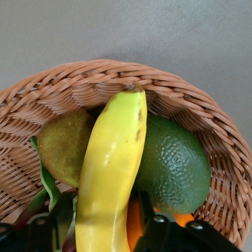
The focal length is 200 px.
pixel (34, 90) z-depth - 13.4 cm
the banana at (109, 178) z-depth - 12.6 cm
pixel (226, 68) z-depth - 20.4 cm
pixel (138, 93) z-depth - 12.4 cm
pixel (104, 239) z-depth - 13.4 cm
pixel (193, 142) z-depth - 15.2 cm
